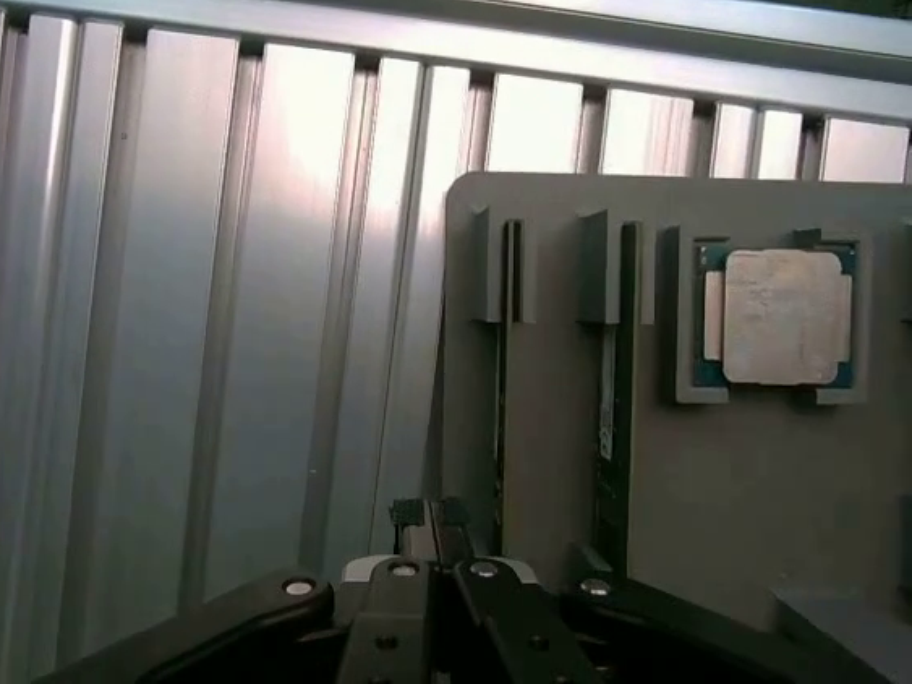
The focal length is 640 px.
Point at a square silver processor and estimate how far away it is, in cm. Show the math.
Location: (784, 334)
Edge pixels: (706, 315), (849, 319)
Size in pixels = √((849 − 706)² + (319 − 315)²) = 143 px
Physical size ≈ 4.8 cm
Depth = focal length × physical size / size in pixels = 640 × 4.8 / 143 = 21.5 cm
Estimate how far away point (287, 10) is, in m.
0.220
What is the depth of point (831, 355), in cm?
20.6
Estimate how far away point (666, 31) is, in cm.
22.6
